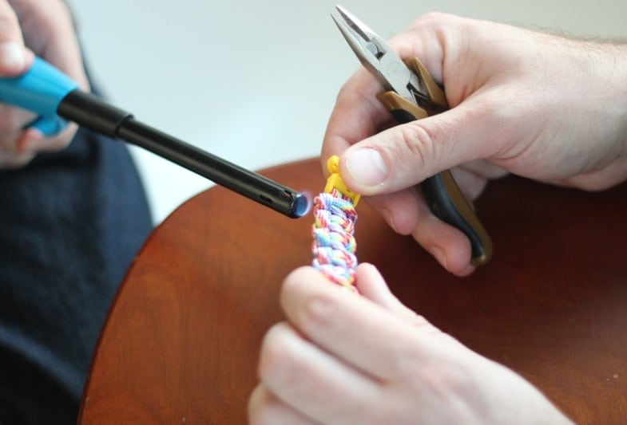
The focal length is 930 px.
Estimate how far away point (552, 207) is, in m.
0.42
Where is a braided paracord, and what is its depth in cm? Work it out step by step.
Position in the image: (335, 234)
Opposite edges: (334, 159), (337, 283)
Size in pixels = √((337 - 334)² + (283 - 159)²) = 124 px
Physical size ≈ 4.6 cm
Depth = focal length × physical size / size in pixels = 930 × 4.6 / 124 = 34.5 cm
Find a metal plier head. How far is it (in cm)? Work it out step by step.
Position in the image: (386, 62)
Opposite edges: (331, 13), (442, 106)
Size in pixels = √((442 - 331)² + (106 - 13)²) = 145 px
Physical size ≈ 6.1 cm
Depth = focal length × physical size / size in pixels = 930 × 6.1 / 145 = 39.1 cm
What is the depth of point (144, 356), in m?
0.37
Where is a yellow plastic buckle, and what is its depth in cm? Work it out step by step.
Position in the image: (339, 181)
Opposite edges: (327, 160), (353, 206)
Size in pixels = √((353 - 327)² + (206 - 160)²) = 53 px
Physical size ≈ 2.1 cm
Depth = focal length × physical size / size in pixels = 930 × 2.1 / 53 = 36.8 cm
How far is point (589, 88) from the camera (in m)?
0.40
